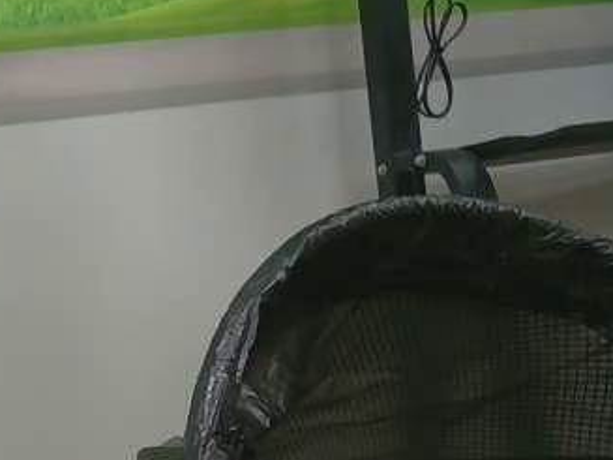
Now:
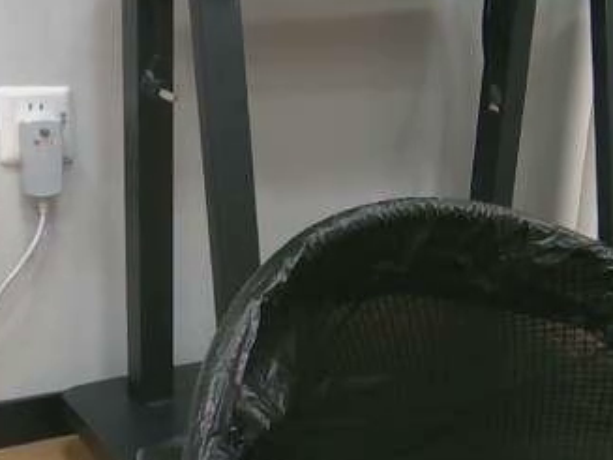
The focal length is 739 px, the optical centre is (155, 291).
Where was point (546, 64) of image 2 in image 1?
out of view
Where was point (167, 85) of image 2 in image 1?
hidden
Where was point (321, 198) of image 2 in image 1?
hidden
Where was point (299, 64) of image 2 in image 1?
hidden
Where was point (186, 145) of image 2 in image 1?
hidden
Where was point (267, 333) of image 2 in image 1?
on the gripper
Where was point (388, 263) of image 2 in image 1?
on the gripper
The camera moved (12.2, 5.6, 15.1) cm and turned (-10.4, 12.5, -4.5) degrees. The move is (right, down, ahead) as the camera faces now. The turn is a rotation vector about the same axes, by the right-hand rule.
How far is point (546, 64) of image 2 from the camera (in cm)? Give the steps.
Match in image 1: out of view, so can't triangulate
Depth: about 99.4 cm
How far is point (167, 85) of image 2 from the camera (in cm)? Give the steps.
Match in image 1: hidden, so can't triangulate
Depth: about 73.0 cm
